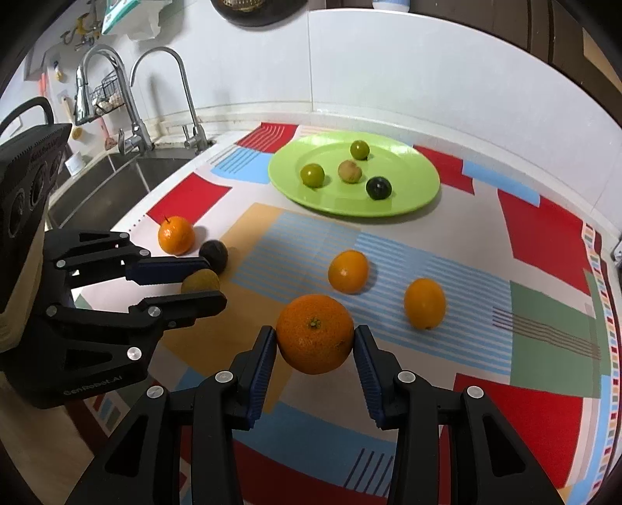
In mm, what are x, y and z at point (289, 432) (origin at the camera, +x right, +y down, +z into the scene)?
(-16, 103, 124)

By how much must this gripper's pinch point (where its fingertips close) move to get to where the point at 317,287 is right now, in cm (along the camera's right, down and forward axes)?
(0.1, -2.0, 6.2)

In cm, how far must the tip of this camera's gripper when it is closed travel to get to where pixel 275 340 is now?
2.6

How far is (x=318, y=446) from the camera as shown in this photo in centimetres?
11.8

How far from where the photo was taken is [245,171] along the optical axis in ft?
1.029

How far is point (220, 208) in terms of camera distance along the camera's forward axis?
0.861 ft

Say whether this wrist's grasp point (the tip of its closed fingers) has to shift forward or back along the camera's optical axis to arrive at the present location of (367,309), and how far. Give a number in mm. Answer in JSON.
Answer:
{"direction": "forward", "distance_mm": 48}

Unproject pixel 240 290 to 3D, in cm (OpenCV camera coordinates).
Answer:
(-6.1, 1.9, 19.1)

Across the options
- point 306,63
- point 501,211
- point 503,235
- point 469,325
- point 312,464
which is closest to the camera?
point 312,464

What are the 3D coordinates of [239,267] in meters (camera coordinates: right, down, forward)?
(-0.067, 0.000, 0.207)

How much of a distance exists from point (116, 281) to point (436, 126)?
1.605 feet

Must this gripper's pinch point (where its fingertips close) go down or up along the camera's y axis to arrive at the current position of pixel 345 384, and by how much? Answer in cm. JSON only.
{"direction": "down", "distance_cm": 4.0}

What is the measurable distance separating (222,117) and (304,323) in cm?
52.9

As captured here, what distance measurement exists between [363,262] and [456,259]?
0.350 feet

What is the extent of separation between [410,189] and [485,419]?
10.00 inches

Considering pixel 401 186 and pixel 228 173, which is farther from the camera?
pixel 228 173

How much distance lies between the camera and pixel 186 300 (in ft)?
0.380

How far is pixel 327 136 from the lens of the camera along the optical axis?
1.107 ft

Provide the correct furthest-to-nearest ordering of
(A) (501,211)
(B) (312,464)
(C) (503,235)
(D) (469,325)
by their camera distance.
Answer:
1. (A) (501,211)
2. (C) (503,235)
3. (D) (469,325)
4. (B) (312,464)

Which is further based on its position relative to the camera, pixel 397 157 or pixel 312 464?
pixel 397 157

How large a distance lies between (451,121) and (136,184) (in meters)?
0.613

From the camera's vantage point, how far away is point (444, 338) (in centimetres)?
15.7

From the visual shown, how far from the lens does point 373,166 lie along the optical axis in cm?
29.9

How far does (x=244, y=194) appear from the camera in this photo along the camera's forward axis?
277mm

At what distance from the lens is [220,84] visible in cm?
37.6

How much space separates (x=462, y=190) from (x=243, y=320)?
314mm

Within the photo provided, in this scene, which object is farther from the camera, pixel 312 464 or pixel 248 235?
pixel 248 235
